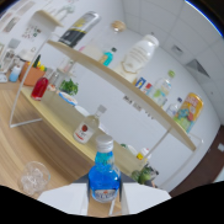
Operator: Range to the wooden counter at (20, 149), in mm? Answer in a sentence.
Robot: The depth of the wooden counter at (20, 149) is 230 millimetres.
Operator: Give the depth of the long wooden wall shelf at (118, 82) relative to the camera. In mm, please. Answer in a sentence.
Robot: The estimated depth of the long wooden wall shelf at (118, 82) from the camera is 197 millimetres.
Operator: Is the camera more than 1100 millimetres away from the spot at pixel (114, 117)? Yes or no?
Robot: yes
